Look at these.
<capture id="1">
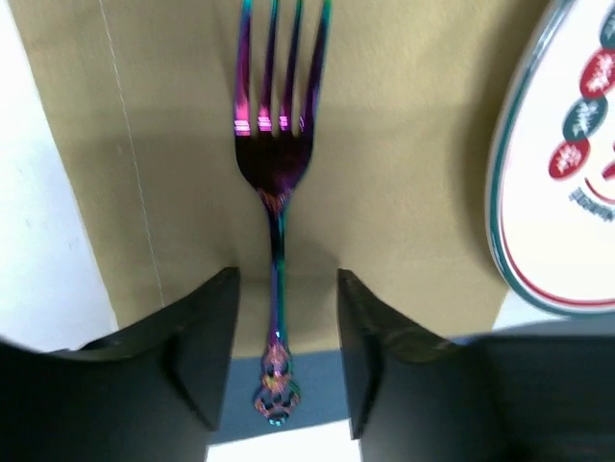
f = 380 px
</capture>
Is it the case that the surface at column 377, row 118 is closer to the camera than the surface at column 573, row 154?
yes
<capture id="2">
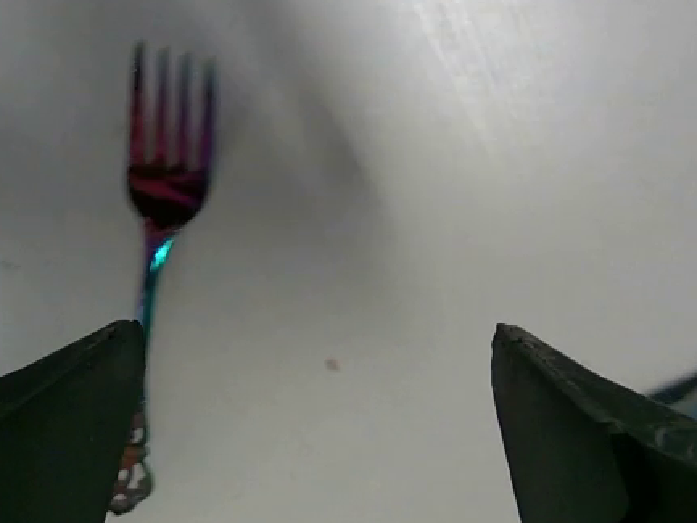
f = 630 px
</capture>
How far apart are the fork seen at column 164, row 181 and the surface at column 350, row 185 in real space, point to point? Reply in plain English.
The distance is about 60 millimetres.
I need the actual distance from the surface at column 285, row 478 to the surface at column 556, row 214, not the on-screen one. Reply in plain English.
My estimate is 157 millimetres.
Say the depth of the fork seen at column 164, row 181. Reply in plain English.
About 204 millimetres.
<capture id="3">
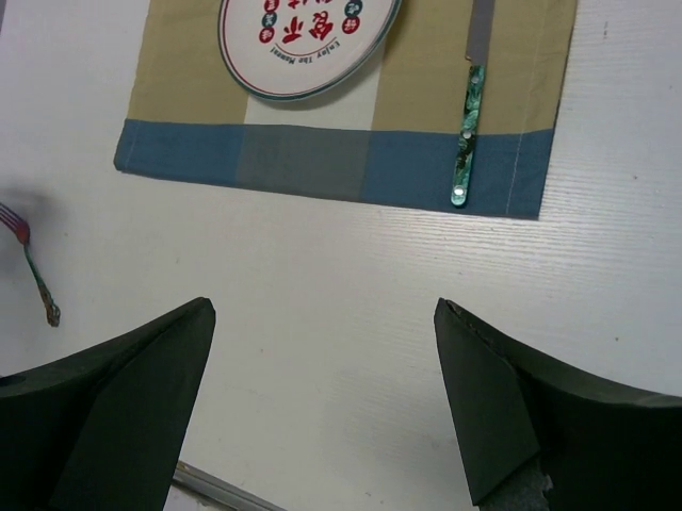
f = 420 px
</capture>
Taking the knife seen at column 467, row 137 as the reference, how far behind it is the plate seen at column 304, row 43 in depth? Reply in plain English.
75 millimetres farther.
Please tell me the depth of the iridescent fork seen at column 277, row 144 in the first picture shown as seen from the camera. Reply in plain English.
Somewhere near 123 millimetres.
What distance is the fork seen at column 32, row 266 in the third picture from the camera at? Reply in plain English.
Around 564 millimetres.
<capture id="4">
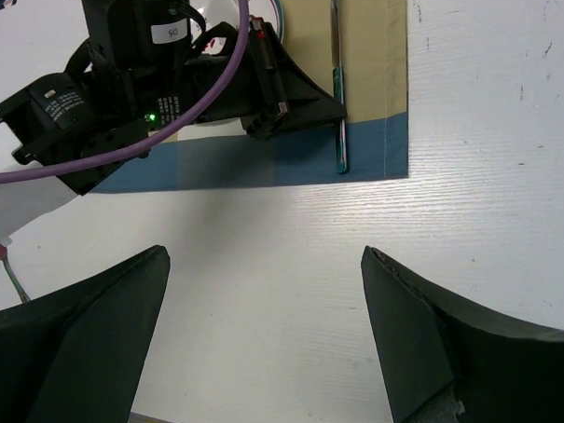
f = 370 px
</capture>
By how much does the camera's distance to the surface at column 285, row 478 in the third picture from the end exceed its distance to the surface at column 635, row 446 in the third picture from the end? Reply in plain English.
I'd say 194 millimetres.
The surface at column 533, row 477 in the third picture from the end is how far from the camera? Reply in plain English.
Roughly 117 millimetres from the viewpoint.
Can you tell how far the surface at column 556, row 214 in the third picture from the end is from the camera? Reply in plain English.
I'd say 220 millimetres.
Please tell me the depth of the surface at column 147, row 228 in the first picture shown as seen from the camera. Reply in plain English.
The depth is 133 millimetres.
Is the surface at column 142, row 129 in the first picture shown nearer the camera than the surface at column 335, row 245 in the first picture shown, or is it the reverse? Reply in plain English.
That would be the surface at column 142, row 129 in the first picture shown.
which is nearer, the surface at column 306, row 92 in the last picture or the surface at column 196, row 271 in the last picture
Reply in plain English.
That's the surface at column 306, row 92 in the last picture.
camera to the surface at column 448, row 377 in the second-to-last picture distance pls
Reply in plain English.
Estimated at 135 millimetres.
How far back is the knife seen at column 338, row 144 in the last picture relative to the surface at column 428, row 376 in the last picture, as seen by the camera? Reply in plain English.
Depth difference is 311 millimetres.
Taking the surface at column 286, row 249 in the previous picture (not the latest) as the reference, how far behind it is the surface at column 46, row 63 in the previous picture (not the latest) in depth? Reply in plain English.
By about 190 millimetres.
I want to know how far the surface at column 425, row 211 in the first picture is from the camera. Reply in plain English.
Around 154 millimetres.
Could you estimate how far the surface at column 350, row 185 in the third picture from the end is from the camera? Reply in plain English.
About 210 millimetres from the camera.
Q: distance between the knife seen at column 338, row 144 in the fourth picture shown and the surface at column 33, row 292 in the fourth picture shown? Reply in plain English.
524 millimetres
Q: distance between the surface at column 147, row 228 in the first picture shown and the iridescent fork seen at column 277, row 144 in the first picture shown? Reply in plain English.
Around 55 millimetres, point to point.
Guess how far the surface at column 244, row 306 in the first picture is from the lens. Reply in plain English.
Roughly 163 millimetres from the viewpoint.
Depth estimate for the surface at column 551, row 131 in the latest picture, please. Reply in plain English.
The surface at column 551, row 131 in the latest picture sits about 327 millimetres away.
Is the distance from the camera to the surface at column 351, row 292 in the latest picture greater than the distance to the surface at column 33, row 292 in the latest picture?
no
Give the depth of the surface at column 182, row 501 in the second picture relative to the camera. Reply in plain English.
Looks like 274 millimetres.
